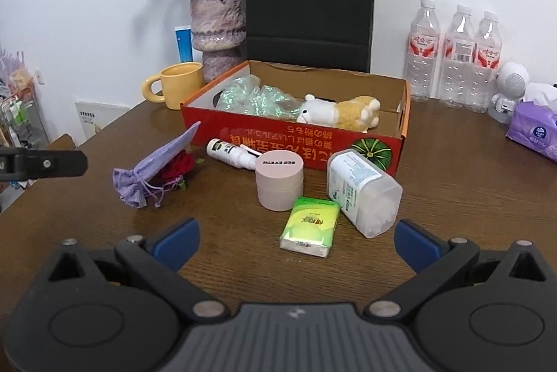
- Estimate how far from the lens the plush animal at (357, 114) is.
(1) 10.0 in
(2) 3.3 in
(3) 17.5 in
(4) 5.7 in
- 3
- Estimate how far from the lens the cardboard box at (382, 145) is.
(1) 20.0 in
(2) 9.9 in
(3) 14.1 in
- 3
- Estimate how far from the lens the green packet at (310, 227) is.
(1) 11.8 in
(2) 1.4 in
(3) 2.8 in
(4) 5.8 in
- 1
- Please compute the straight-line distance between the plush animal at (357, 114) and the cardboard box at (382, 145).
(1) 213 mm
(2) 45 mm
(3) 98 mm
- 3
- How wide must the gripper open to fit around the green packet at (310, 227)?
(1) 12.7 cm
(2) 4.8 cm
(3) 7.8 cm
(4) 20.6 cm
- 2
